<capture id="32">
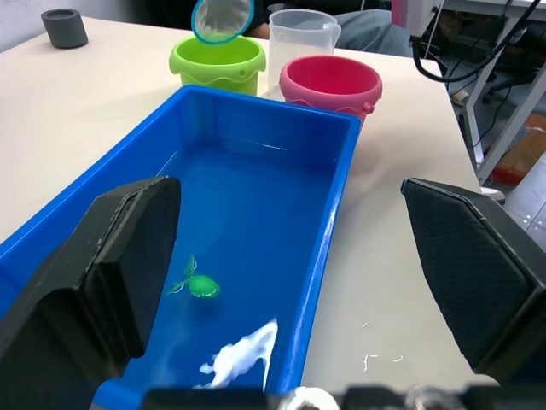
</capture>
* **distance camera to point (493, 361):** 66 mm
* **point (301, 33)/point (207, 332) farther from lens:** point (301, 33)
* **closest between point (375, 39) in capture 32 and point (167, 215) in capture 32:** point (167, 215) in capture 32
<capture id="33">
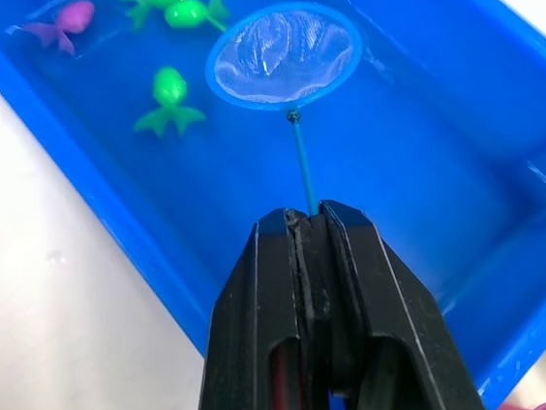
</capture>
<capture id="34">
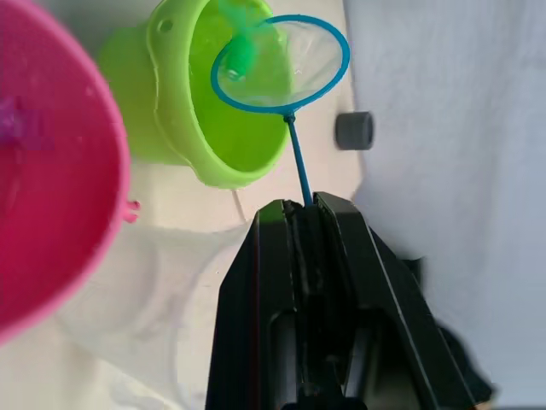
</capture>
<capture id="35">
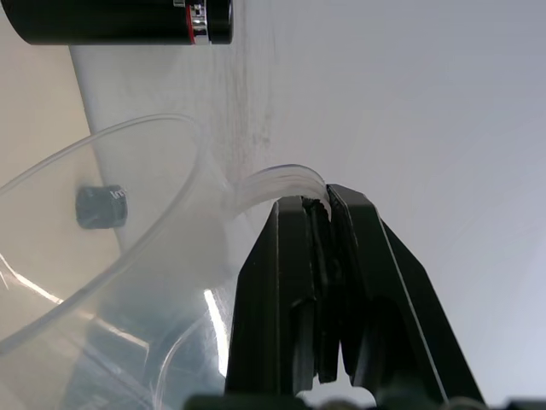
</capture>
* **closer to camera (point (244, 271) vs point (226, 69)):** point (244, 271)
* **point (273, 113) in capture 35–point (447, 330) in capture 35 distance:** 492 mm
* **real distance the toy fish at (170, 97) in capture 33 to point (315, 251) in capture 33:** 162 mm
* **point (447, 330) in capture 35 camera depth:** 69 mm
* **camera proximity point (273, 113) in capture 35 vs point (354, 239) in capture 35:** point (354, 239) in capture 35
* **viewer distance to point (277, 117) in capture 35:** 532 mm
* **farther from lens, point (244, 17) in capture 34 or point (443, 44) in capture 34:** point (443, 44) in capture 34
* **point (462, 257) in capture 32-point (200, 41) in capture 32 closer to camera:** point (462, 257) in capture 32
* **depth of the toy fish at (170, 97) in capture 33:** 205 mm
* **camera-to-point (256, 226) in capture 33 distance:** 78 mm
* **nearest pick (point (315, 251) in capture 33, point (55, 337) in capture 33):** point (315, 251) in capture 33
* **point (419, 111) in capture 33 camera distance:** 213 mm
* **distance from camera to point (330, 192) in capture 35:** 85 mm
